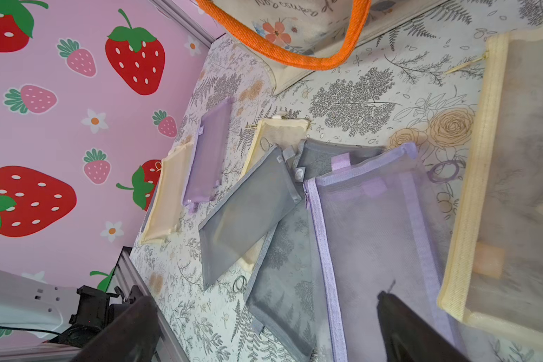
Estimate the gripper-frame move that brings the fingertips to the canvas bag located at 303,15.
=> You'd move 39mm to the right, 119mm up and 245mm forward.
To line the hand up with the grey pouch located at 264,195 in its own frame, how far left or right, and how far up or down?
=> Go 6mm to the left and 105mm down.
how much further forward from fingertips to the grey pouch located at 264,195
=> Looks like 260mm.
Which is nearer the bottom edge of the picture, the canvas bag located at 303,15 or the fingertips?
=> The fingertips are closer to the bottom edge than the canvas bag located at 303,15.
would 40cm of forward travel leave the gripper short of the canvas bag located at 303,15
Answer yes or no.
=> No.
